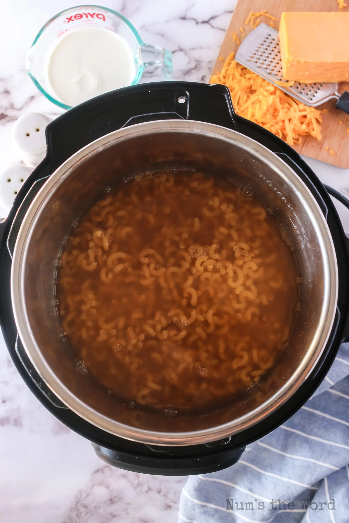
Could you estimate how far the glass measuring cup is from the camera? Reply in plain English. It's roughly 22.0 inches from the lens.
How far is the metal grater from where the picture was taken? Reply in plain English. The depth is 22.1 inches.
How long would a straight line from the metal grater at pixel column 271, row 66 to the shredded cheddar cheese at pixel column 268, row 104 be? Reply in plain English. The distance is about 1.7 inches.
